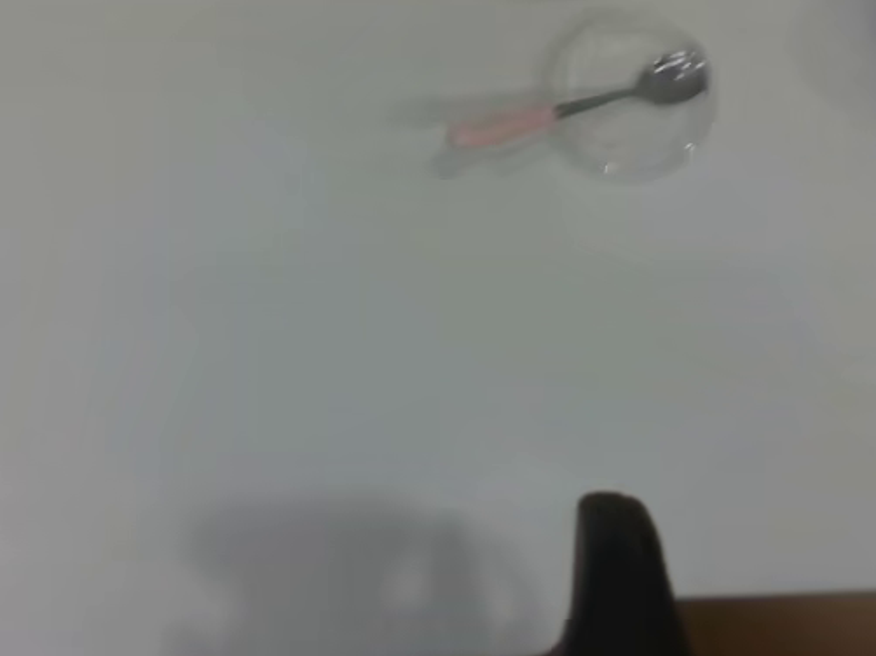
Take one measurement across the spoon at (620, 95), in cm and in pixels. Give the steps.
Actual size ≈ 13.0 cm
Edges: (467, 147), (707, 67)
Size in pixels = sqrt((707 - 467)^2 + (147 - 67)^2) = 253 px
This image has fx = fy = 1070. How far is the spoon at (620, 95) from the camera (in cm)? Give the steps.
Distance = focal length * actual size / size in pixels = 1070 * 13.0 / 253 = 55.0 cm
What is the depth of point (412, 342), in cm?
52.5
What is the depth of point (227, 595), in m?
0.503
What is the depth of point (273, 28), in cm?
54.8
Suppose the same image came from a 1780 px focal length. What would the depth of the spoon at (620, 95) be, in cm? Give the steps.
Distance = focal length * actual size / size in pixels = 1780 * 13.0 / 253 = 91.5 cm
